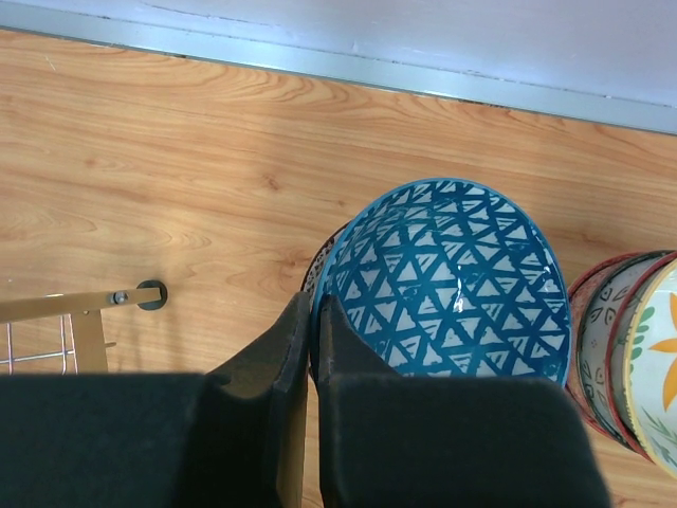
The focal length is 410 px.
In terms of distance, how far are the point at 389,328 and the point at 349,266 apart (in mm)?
36

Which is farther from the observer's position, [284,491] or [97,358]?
[97,358]

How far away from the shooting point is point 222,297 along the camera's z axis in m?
0.320

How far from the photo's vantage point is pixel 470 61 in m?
0.328

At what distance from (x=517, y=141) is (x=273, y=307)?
0.229 metres

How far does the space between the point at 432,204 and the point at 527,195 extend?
171 mm

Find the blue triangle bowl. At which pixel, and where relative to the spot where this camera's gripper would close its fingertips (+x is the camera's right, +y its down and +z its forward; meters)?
(444, 275), offset (0.059, -0.008, 0.048)

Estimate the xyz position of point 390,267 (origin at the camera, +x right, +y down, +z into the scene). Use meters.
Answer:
(0.026, 0.007, 0.193)

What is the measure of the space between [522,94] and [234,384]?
340 mm

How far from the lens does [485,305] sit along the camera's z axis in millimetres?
195

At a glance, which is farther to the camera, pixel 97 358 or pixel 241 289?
pixel 241 289

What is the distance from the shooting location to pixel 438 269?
0.197 meters

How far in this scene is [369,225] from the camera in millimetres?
173

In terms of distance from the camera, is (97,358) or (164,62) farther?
(164,62)

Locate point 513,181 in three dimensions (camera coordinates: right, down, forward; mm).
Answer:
(138, -54, 316)

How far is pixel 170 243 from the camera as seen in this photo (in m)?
0.325

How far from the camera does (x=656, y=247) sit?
0.308m

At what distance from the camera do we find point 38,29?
1.139ft
